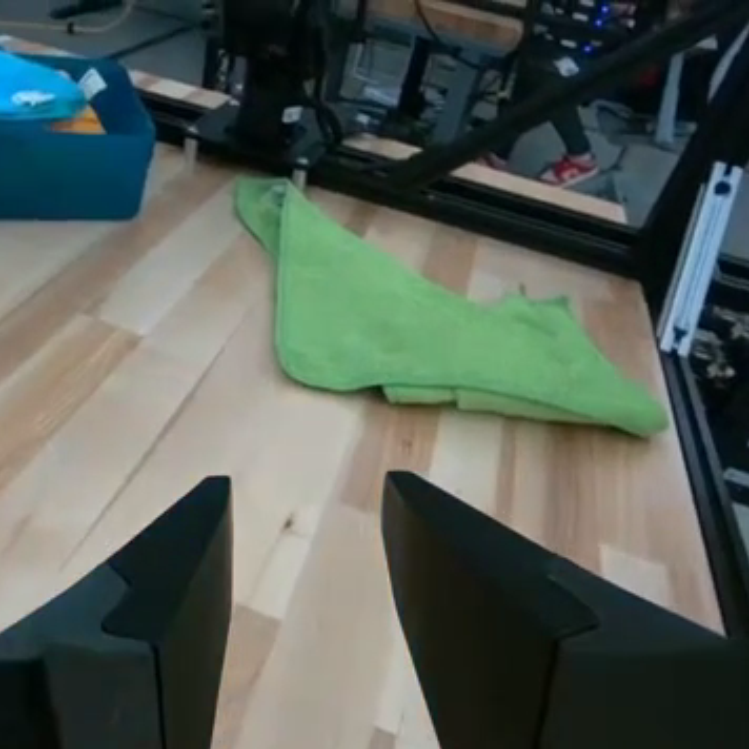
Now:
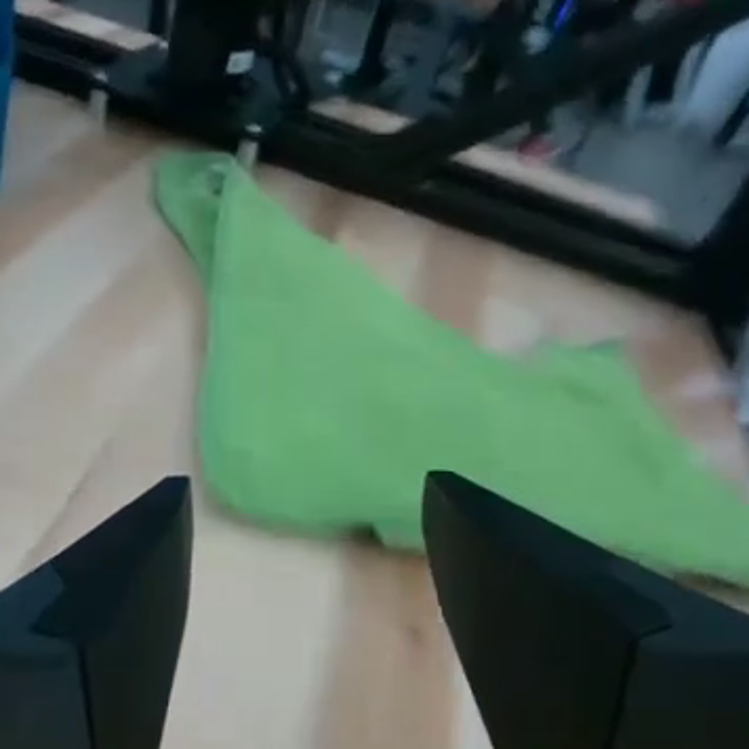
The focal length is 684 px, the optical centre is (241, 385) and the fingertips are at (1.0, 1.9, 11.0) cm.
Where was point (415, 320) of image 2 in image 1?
[419, 284]
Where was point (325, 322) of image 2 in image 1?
[354, 285]
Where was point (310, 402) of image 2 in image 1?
[344, 329]
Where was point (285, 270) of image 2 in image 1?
[327, 254]
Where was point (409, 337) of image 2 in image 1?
[414, 293]
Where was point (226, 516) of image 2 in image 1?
[291, 384]
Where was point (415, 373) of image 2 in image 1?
[415, 313]
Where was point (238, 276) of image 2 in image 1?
[295, 258]
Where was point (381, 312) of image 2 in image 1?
[395, 279]
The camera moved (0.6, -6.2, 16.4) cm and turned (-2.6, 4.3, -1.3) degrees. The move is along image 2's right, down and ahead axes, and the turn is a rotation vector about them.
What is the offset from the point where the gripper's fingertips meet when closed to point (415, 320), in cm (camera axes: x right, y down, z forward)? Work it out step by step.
Match in image 1: (419, 284)
Lens distortion: small
Without the rotation = (419, 284) rotated by (2.6, -4.3, 1.3) degrees = (369, 257)
Shift in y = 257 - 320 = -63 px
Pixels from centre = 257 - 385 = -128 px
Depth = (focal length * move down - pixels from centre * move ahead) / shift = (684 * (-6.2) - (-128) * 16.4) / (-63) = (-4240.8 - (-2099.2)) / (-63) = -2141.6 / (-63) = 34.0 cm
Right of the camera = (x - centre x) * depth / focal length = (415 - 241) * 34.0 / 684 = 8.6 cm
Down from the camera = (y - centre y) * depth / focal length = (320 - 385) * 34.0 / 684 = -3.2 cm
Offset = (right, down, depth) - fingertips = (8.6, -3.2, 34.0) - (1.0, 1.9, 11.0) = (7.6, -5.1, 23.0) cm
Between the fingers? no
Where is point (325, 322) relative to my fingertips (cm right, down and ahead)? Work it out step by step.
Match in image 1: (354, 285)
Lens distortion: small
Without the rotation = (354, 285) rotated by (2.6, -4.3, 1.3) degrees = (305, 256)
Shift in y = 256 - 322 = -66 px
Pixels from centre = 256 - 385 = -129 px
Depth = (focal length * move down - pixels from centre * move ahead) / shift = (684 * (-6.2) - (-129) * 16.4) / (-66) = (-4240.8 - (-2115.6)) / (-66) = -2125.2 / (-66) = 32.2 cm
Right of the camera = (x - centre x) * depth / focal length = (325 - 241) * 32.2 / 684 = 4.0 cm
Down from the camera = (y - centre y) * depth / focal length = (322 - 385) * 32.2 / 684 = -3.0 cm
Offset = (right, down, depth) - fingertips = (4.0, -3.0, 32.2) - (1.0, 1.9, 11.0) = (3.0, -4.9, 21.2) cm
Between the fingers? no
